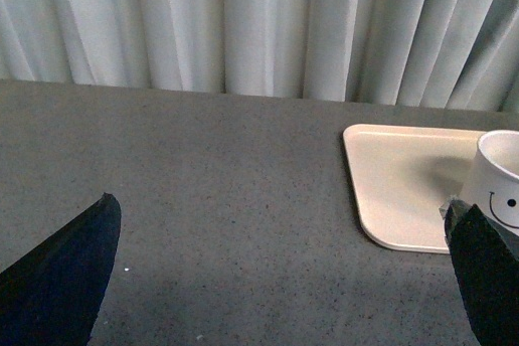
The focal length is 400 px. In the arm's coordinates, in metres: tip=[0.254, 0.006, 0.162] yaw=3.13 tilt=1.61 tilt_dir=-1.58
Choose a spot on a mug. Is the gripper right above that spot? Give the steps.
Mug: pixel (515, 182)
Where the gripper would land: below the image
Gap right in the image ~ 0.236 m
Gap up in the image ~ 0.205 m
Image right, in the arm's axes = (cos(yaw), sin(yaw)) = (cos(3.13), sin(3.13)) = (-1.000, 0.012)
Image up, in the arm's axes = (-sin(yaw), cos(yaw)) = (-0.012, -1.000)
Move = gap right * image right + gap up * image up = 0.236 * (-1.000, 0.012) + 0.205 * (-0.012, -1.000) = (-0.238, -0.202) m
Goal = tip + move = (0.254, 0.006) + (-0.238, -0.202) = (0.016, -0.196) m
Distance to move = sqrt((-0.238)**2 + (-0.202)**2) = 0.312 m
Lined up (within 0.02 m)? 0.312 >= 0.02, so no
